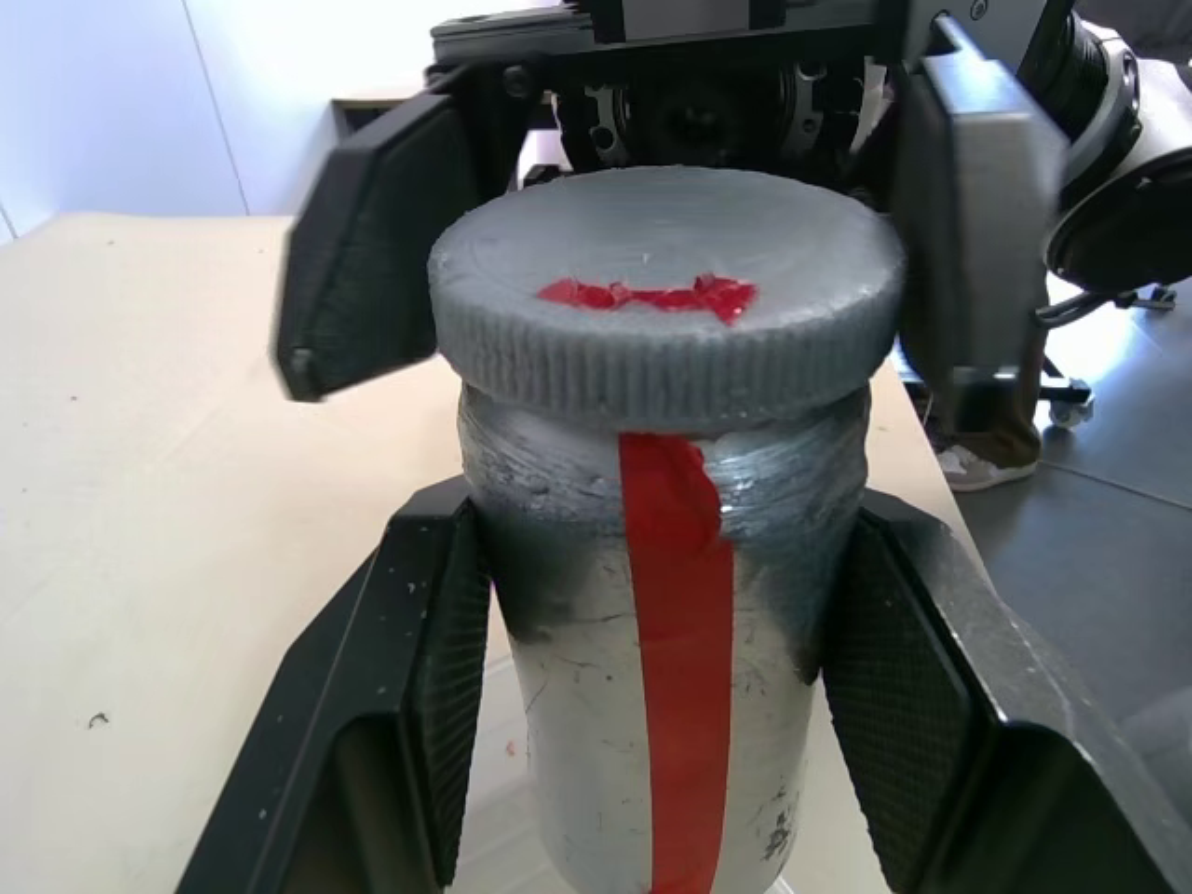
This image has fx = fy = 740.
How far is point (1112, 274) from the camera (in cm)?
27.0
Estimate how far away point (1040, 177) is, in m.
0.068
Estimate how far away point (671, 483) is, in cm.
6.4
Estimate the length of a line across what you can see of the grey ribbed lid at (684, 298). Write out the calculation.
Real size ≈ 4.2 cm
Edges: (433, 298), (900, 298)
Apparent size = 900 − 433 = 467 px
